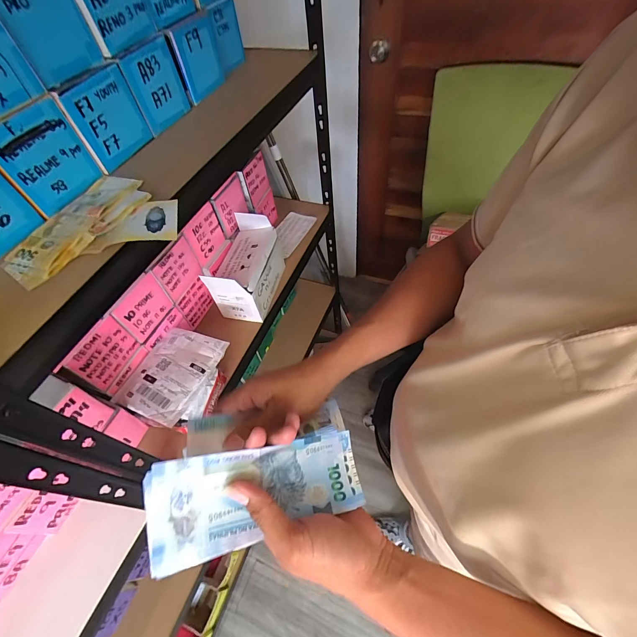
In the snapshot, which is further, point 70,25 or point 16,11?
point 70,25

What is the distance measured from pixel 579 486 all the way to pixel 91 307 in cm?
39.8

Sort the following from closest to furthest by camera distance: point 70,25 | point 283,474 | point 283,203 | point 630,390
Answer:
point 630,390, point 283,474, point 70,25, point 283,203

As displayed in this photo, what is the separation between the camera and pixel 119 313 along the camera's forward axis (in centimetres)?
51.7

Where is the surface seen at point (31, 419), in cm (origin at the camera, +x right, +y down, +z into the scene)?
(-26.1, 9.2, 29.8)

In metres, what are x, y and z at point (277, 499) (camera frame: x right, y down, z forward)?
(-0.034, 0.152, 0.275)

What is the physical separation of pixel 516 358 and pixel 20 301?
422 mm

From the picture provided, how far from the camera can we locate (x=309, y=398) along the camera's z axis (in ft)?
1.118

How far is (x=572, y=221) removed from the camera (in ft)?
0.632

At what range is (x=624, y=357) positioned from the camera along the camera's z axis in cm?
15.2

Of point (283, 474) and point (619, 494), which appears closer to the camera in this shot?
point (619, 494)

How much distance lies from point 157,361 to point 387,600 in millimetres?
490

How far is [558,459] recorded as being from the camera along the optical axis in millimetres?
176

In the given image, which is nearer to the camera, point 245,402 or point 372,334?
point 245,402

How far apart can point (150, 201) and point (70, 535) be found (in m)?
0.519

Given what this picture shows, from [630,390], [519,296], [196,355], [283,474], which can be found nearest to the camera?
[630,390]

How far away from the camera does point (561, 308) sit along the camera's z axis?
0.597 ft

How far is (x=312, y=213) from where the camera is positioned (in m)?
0.901

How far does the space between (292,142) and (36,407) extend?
1048 millimetres

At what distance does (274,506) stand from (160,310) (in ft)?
1.487

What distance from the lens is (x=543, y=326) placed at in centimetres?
19.1

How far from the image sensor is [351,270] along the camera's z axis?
5.957ft

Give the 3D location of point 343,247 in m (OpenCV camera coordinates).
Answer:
(0.130, -0.369, 1.714)
